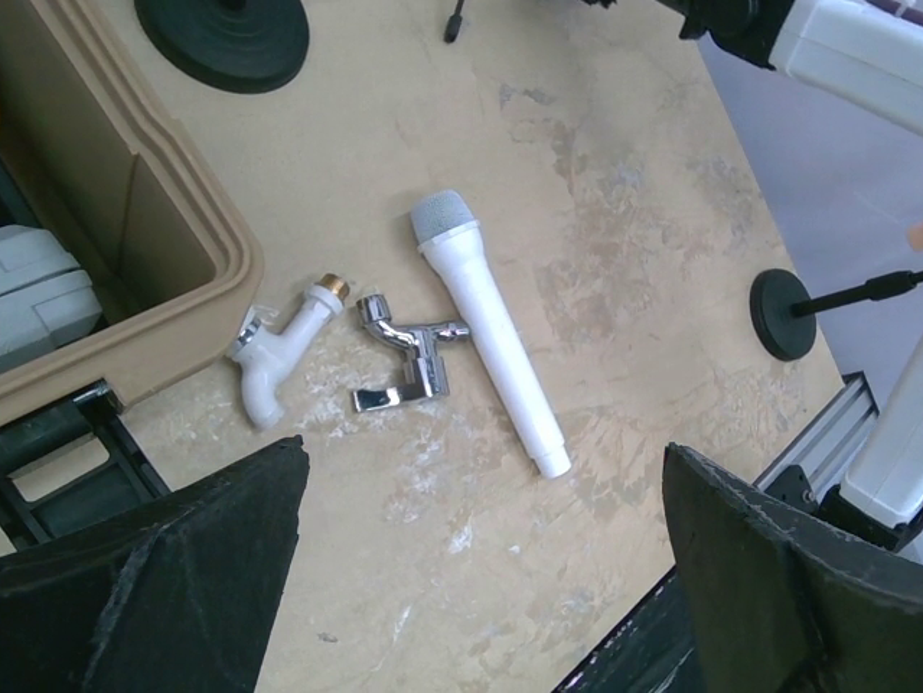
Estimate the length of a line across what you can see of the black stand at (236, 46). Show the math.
True span ≈ 9.8 cm
Opposite edges: (156, 46), (307, 46)
Span in pixels = 307 - 156 = 151 px
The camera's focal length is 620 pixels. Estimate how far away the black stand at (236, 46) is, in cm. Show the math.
Depth = focal length · true span / span in pixels = 620 · 9.8 / 151 = 40.2 cm
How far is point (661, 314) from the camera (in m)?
0.62
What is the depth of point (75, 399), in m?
0.21
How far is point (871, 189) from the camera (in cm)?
70.3
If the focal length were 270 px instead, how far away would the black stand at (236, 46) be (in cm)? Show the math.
Depth = focal length · true span / span in pixels = 270 · 9.8 / 151 = 17.5 cm
